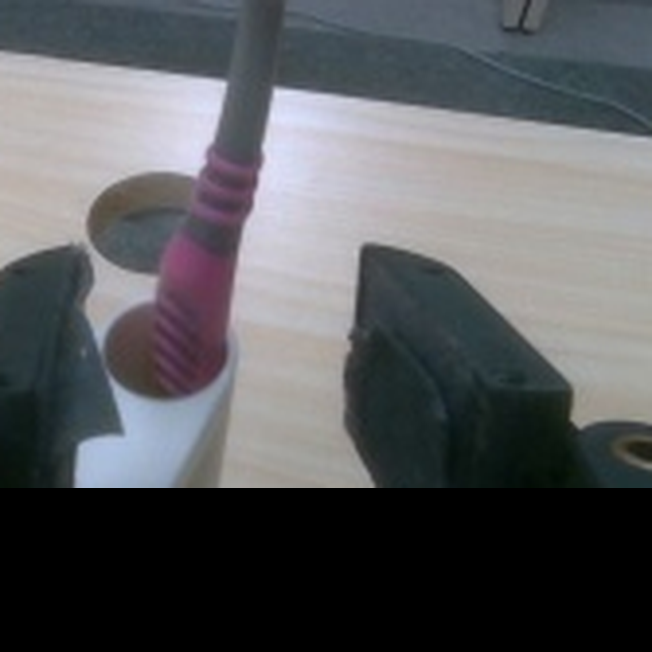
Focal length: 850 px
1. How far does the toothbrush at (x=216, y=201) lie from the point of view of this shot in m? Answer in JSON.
{"answer_m": 0.11}
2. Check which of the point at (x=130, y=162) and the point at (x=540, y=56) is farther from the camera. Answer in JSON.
{"answer": "point at (x=540, y=56)"}
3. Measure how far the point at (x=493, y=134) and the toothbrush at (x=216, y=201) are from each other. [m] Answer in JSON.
{"answer_m": 0.24}
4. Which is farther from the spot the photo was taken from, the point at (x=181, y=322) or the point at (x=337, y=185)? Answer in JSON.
{"answer": "point at (x=337, y=185)"}
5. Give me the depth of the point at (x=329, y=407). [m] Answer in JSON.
{"answer_m": 0.24}
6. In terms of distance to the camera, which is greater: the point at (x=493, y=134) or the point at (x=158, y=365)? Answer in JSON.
{"answer": "point at (x=493, y=134)"}
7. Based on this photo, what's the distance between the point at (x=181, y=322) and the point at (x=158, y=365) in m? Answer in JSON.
{"answer_m": 0.01}
